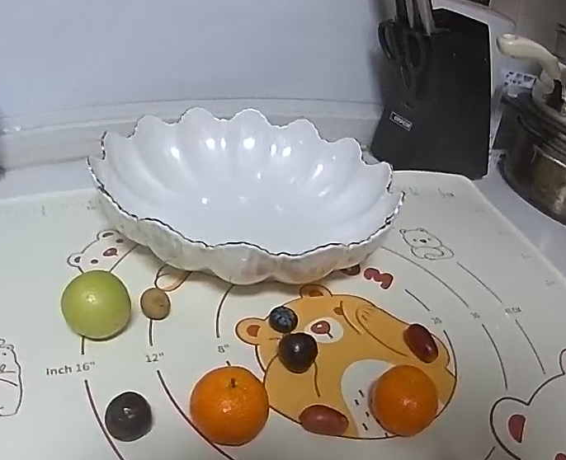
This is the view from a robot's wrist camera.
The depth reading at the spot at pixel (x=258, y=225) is 0.496 m.
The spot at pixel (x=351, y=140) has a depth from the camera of 0.547 m.
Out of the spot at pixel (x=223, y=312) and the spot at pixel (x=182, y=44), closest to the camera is the spot at pixel (x=223, y=312).
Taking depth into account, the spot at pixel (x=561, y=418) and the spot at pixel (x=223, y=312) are 0.297 m apart.
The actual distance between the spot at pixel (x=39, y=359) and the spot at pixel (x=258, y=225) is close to 0.250 m.
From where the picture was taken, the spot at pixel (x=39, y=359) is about 0.312 m away.
